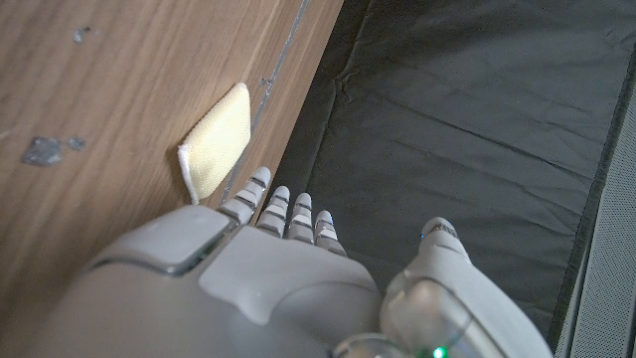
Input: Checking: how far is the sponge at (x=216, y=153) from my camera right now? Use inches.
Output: 8.3 in
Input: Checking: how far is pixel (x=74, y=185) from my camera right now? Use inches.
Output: 4.6 in
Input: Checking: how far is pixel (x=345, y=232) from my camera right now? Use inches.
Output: 22.8 in
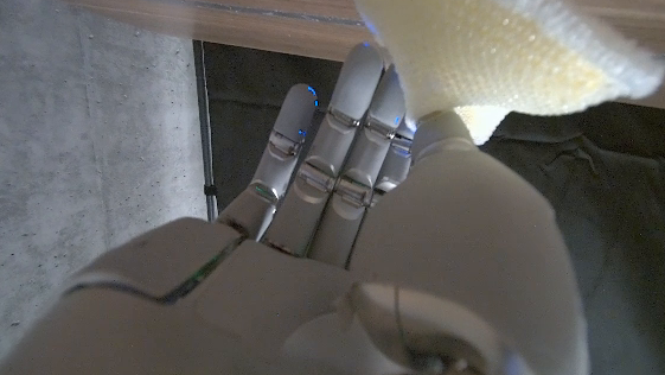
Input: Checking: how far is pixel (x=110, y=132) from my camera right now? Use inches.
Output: 21.1 in
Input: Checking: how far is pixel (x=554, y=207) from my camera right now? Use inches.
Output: 18.6 in
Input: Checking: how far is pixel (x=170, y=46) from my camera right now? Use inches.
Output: 24.7 in
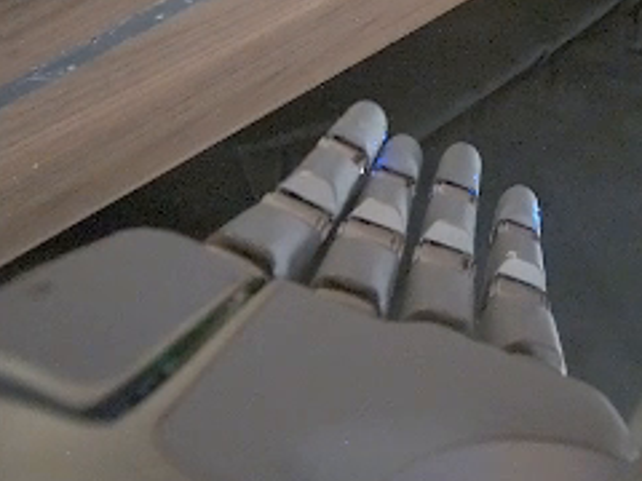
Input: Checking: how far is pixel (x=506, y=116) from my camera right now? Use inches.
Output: 20.5 in
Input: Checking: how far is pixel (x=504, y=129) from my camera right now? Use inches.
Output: 20.6 in
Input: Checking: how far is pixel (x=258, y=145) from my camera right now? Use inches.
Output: 22.0 in
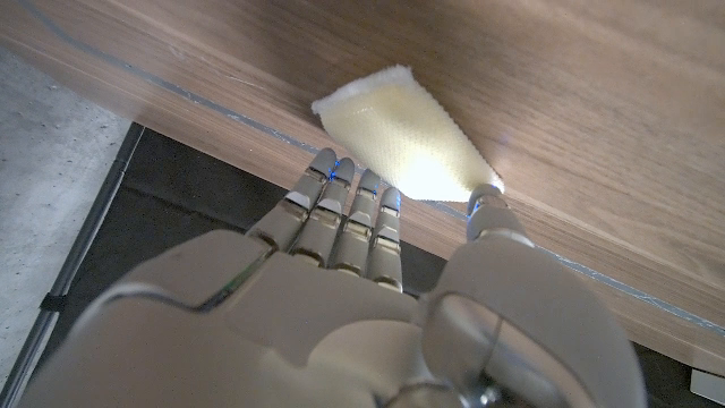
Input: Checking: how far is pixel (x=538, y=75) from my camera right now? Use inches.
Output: 3.5 in
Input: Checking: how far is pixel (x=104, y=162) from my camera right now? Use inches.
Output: 19.3 in
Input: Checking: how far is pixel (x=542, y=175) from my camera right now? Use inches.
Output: 5.5 in
